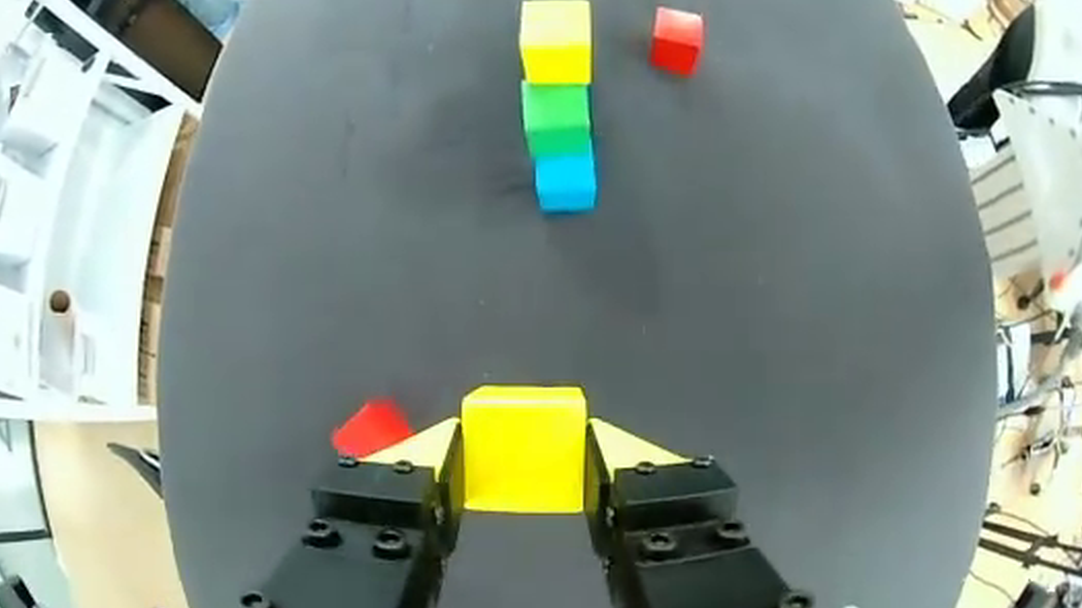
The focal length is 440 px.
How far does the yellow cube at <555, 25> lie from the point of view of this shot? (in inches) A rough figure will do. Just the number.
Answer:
7
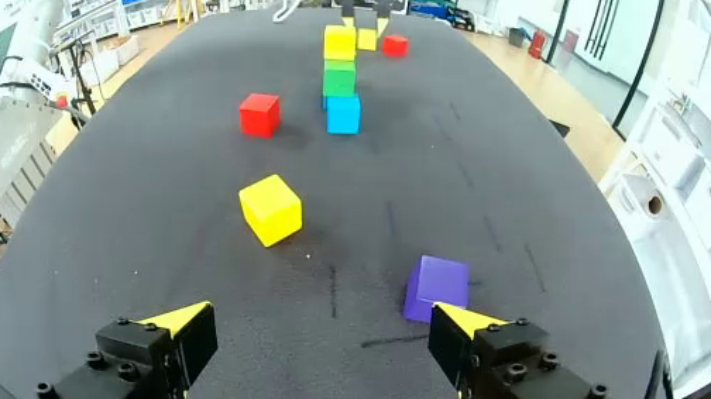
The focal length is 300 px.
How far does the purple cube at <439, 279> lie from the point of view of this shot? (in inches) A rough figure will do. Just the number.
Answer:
6
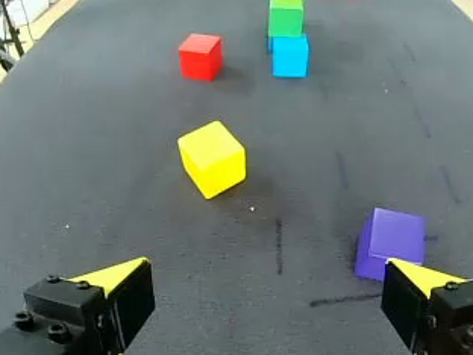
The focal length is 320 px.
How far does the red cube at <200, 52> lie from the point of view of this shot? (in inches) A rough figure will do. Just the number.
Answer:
10
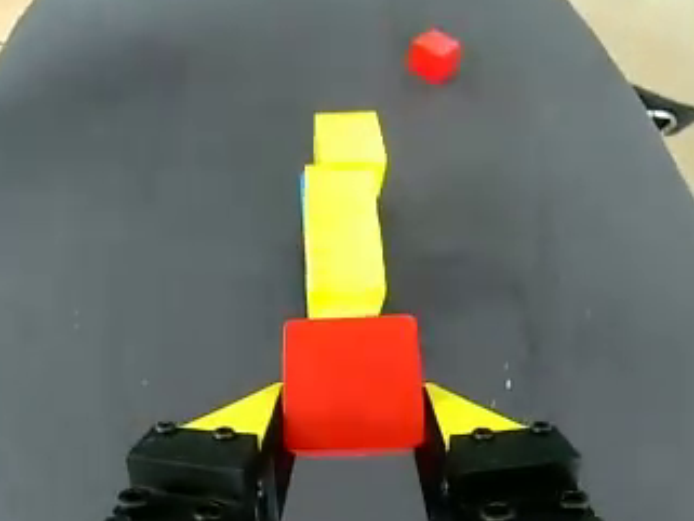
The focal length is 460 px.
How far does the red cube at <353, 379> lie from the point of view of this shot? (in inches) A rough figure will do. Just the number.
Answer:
4
